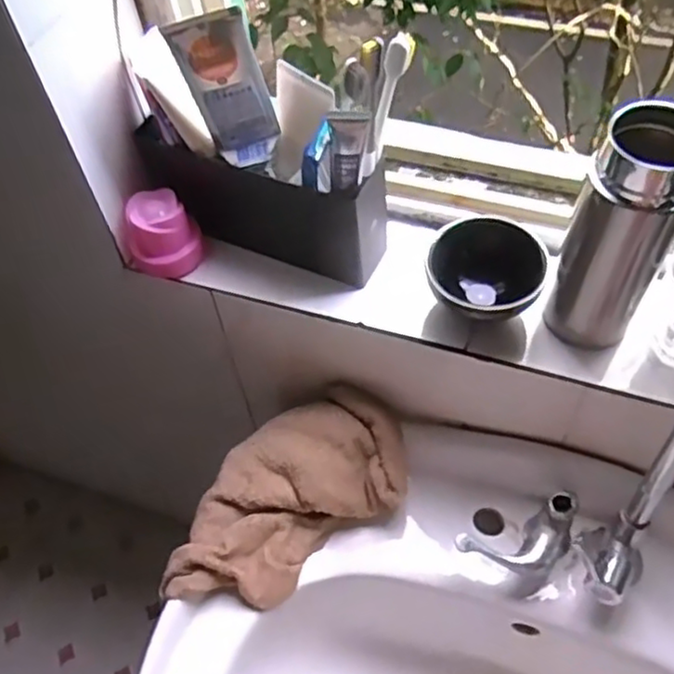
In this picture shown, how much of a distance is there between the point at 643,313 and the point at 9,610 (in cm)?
108.7

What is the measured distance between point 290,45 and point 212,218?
1.952 m

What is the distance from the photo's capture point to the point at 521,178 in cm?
60.1

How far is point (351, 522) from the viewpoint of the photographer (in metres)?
0.599

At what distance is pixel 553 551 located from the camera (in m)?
0.538

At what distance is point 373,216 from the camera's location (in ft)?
1.716

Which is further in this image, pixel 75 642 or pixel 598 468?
pixel 75 642

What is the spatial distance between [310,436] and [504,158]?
34.0 cm

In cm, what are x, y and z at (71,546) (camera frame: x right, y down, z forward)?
(-46.3, 36.6, 122.1)

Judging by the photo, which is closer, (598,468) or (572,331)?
(572,331)

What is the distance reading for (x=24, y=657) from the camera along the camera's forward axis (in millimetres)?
1109

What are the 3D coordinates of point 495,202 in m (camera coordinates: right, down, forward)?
(0.133, -0.113, 0.588)

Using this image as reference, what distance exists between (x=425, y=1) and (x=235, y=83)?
2.087 metres

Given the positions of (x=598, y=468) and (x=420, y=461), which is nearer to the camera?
(x=598, y=468)

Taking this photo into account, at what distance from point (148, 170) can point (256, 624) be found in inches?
15.25

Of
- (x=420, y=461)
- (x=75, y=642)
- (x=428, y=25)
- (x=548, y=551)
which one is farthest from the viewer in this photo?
(x=428, y=25)

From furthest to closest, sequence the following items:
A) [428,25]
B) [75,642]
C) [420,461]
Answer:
[428,25] → [75,642] → [420,461]

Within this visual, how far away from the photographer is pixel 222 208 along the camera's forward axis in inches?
22.95

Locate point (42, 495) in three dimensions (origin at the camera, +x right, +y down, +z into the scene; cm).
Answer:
(-53.6, 28.8, 127.0)

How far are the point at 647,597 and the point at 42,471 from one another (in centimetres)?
107.7

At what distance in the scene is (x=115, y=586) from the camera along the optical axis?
1190 millimetres

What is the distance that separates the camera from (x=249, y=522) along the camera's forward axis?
0.574m

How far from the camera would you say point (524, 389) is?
1.906ft
